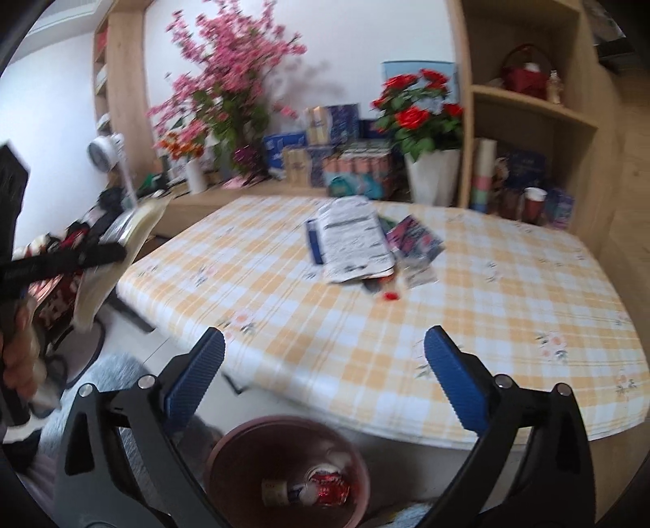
Operator: Who is nearer to the camera, the spot at pixel (x=492, y=349) or the white printed bag near (x=354, y=240)? Return JSON.
Robot: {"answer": "spot at pixel (x=492, y=349)"}
Operator: Between the spot at pixel (x=145, y=107) and the dark red trash bin near (x=228, y=451), which is further from where the shot was taken? Return JSON.
Robot: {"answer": "spot at pixel (x=145, y=107)"}
Operator: Taking depth into account, what's the distance between the white printed bag near (x=354, y=240) and the dark red trash bin near (x=228, y=451)? In metres, please. Roughly is fine. Return JSON.
Robot: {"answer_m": 0.44}
